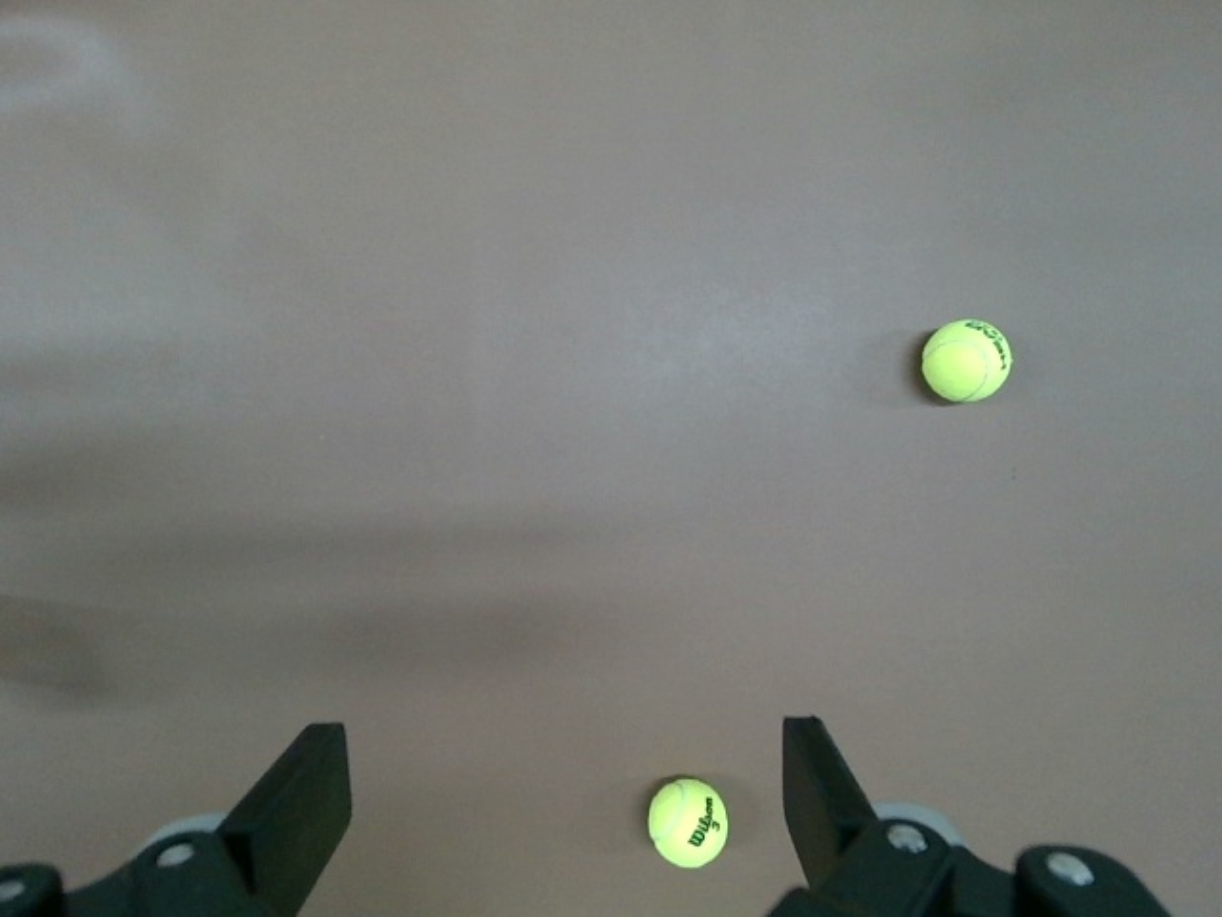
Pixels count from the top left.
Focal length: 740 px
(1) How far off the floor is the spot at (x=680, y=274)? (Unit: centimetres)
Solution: It's 0.0 cm up.
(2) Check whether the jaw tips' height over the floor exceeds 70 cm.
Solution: Nope.
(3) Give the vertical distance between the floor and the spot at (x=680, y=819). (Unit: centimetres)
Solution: It's 5.2 cm up.
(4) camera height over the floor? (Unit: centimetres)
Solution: The camera is at 63.8 cm.
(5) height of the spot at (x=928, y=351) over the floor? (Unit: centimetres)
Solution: Its height is 2.5 cm.
